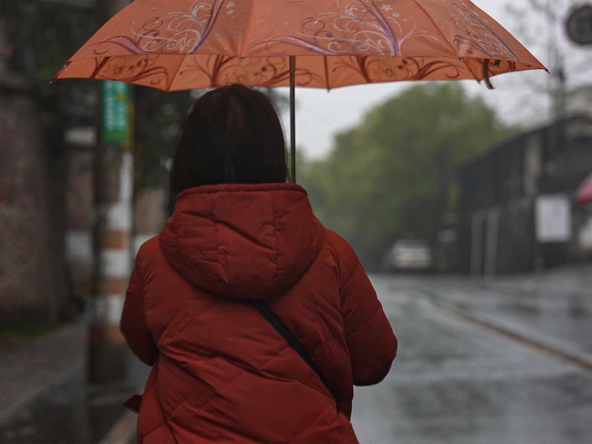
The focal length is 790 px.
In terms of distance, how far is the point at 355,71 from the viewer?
396cm

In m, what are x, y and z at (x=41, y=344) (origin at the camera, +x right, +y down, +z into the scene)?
(-3.57, 1.72, 11.19)

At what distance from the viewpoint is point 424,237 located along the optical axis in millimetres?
55767

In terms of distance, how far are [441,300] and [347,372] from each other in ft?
50.8

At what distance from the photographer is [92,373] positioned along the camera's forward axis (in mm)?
7912

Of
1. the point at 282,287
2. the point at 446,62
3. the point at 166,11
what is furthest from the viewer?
the point at 446,62

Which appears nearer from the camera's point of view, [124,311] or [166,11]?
[124,311]

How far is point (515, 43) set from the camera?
3042 millimetres

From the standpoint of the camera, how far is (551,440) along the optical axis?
563cm

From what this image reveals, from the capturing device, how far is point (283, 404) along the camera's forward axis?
1979mm

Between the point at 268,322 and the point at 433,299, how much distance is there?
1590 cm

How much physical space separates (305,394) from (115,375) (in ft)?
20.6

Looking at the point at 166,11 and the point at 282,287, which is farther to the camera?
the point at 166,11

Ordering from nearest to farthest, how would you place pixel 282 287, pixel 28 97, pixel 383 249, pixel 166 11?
pixel 282 287, pixel 166 11, pixel 28 97, pixel 383 249

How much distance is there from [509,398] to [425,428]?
4.61 feet

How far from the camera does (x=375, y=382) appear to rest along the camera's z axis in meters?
2.43

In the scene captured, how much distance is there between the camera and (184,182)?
2197 millimetres

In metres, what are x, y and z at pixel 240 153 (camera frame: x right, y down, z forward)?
(-0.15, -0.19, 2.15)

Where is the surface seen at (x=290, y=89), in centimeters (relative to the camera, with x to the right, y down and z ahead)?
(-2, -52, 309)

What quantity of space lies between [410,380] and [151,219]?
48.6 ft

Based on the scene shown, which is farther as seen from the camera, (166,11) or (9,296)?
(9,296)

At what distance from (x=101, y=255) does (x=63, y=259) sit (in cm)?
677

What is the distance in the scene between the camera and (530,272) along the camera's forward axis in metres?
32.9
